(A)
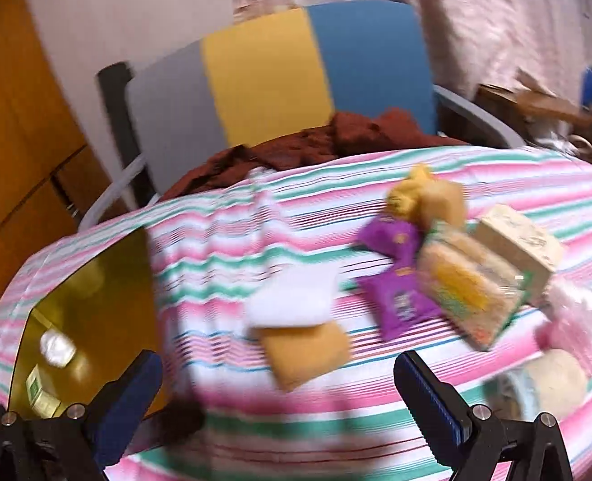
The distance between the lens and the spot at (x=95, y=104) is 1.051 meters.
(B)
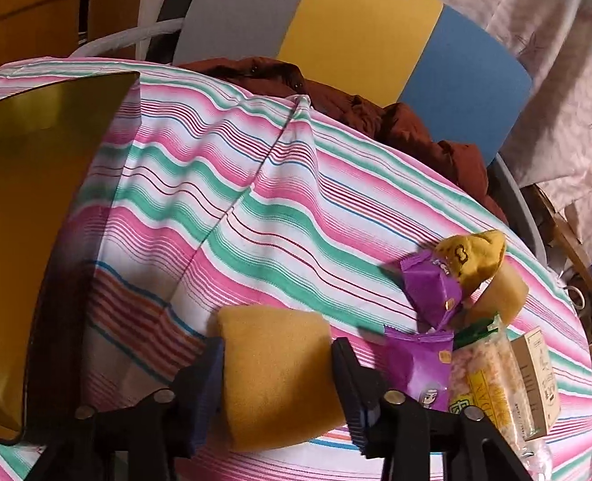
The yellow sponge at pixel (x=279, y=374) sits 0.107 meters from the camera.
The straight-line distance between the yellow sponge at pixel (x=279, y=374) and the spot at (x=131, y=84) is 0.237 meters.
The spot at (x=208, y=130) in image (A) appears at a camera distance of 0.915 meters.
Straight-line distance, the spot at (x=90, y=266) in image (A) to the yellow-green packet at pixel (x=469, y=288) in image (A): 0.465 meters.
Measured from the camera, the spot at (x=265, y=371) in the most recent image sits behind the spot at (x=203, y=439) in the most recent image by 0.041 meters.
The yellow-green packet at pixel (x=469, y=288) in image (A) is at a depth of 0.184 meters.
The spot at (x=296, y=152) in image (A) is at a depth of 0.798 meters.
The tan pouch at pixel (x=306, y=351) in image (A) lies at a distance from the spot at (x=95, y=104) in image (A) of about 1.588 meters.
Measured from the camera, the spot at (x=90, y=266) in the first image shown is 0.330 meters away.
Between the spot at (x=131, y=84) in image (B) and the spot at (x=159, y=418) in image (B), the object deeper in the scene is the spot at (x=131, y=84) in image (B).
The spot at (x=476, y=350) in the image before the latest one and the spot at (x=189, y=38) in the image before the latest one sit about 1.343 meters from each other.
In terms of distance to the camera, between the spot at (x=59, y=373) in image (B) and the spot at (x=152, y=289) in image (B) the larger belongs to the spot at (x=152, y=289) in image (B).
